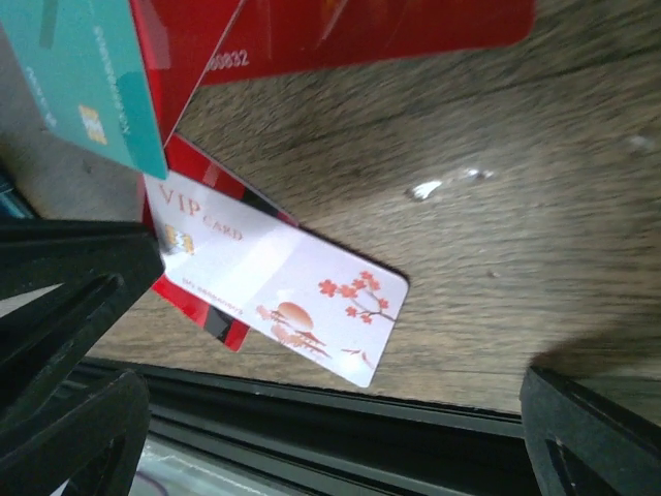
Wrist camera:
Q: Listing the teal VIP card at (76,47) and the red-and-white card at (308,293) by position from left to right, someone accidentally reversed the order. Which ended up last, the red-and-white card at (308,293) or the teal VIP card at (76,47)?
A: the teal VIP card
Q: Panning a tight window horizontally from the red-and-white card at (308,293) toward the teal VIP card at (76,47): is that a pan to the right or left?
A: left
